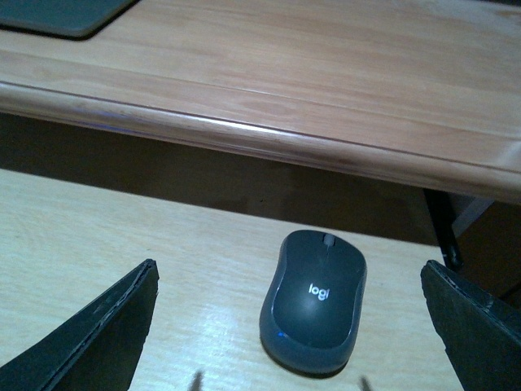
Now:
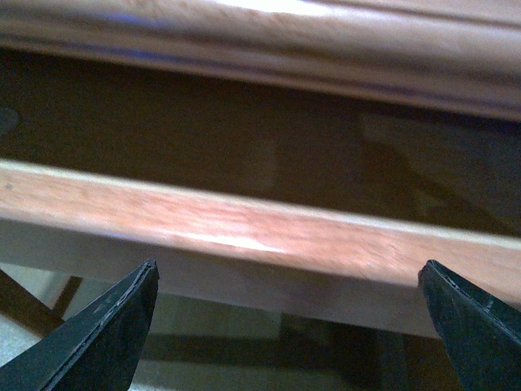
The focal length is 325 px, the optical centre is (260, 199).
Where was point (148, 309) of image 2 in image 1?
on the gripper
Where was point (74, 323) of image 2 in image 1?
on the gripper
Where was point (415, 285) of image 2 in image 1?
moved
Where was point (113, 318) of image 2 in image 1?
on the gripper
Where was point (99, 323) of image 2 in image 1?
on the gripper
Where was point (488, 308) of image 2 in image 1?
on the gripper
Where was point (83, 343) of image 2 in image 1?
on the gripper
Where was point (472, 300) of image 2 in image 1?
on the gripper
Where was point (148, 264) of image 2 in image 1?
on the gripper
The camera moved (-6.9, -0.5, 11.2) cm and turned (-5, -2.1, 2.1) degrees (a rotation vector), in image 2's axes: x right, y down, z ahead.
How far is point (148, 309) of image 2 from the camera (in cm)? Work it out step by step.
Same point in image 1: it moves with the camera, so can't triangulate
Depth ≈ 9.4 cm
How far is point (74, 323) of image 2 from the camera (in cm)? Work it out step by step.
Same point in image 1: it moves with the camera, so can't triangulate
Depth ≈ 7.1 cm
